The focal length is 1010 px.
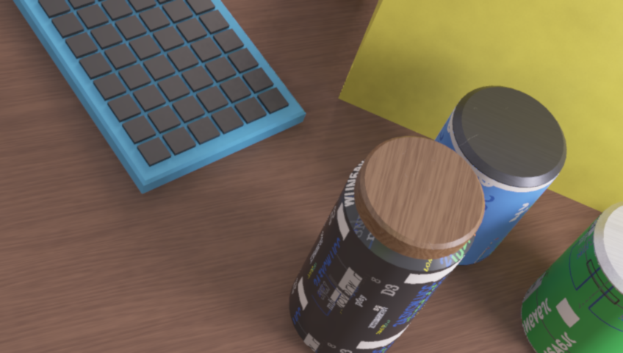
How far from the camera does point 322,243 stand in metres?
0.559

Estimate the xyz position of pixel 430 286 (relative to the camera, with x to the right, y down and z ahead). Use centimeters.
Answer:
(6.3, 5.8, 53.6)

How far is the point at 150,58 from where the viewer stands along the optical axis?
0.691 m

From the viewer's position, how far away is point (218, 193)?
2.179ft

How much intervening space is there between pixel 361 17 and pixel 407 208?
0.307 m

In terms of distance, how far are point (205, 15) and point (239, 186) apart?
0.133 m

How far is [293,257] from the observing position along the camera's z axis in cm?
65.3

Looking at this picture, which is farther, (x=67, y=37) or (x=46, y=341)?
(x=67, y=37)

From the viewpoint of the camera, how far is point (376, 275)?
0.524 meters

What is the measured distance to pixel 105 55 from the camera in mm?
683

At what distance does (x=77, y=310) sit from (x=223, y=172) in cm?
13.8

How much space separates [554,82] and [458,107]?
8.1 centimetres

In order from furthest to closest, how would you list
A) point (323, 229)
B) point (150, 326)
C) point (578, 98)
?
point (578, 98) → point (150, 326) → point (323, 229)

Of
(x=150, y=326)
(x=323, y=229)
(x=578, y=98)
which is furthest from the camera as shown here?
(x=578, y=98)

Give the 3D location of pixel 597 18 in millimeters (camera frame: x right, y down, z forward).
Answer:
(170, -94, 602)

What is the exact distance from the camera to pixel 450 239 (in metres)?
0.503

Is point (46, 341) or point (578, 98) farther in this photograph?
point (578, 98)

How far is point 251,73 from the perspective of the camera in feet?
2.303

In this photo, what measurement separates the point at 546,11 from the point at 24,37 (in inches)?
13.70

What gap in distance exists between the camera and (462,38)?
2.128 feet

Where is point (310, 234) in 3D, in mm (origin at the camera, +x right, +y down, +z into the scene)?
(-1, 38, 665)

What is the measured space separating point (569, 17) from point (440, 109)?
0.421 feet

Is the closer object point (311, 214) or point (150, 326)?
point (150, 326)
